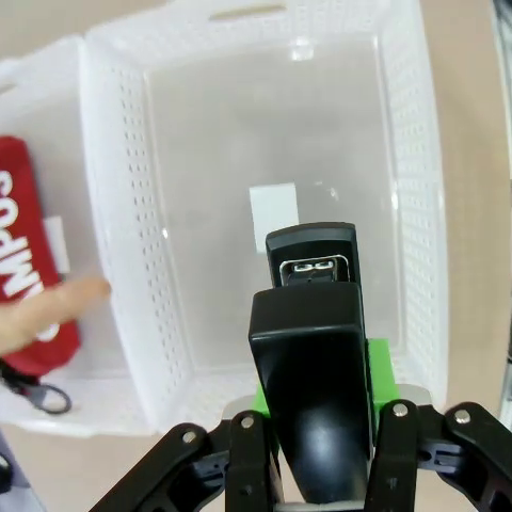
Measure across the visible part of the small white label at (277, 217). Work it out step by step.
Physical span ≈ 3.5 cm
Opposite edges: (253, 220), (298, 215)
Span in the image = sqrt((298 - 253)^2 + (220 - 215)^2) = 45 px
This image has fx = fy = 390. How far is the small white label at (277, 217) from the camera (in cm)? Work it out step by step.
Distance from the camera = focal length * physical span / span in the image = 390 * 3.5 / 45 = 30.3 cm
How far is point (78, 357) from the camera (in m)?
0.329
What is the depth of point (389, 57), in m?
0.247
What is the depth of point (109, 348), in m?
0.327
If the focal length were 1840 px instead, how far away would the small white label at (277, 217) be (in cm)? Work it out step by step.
Distance from the camera = focal length * physical span / span in the image = 1840 * 3.5 / 45 = 143.1 cm
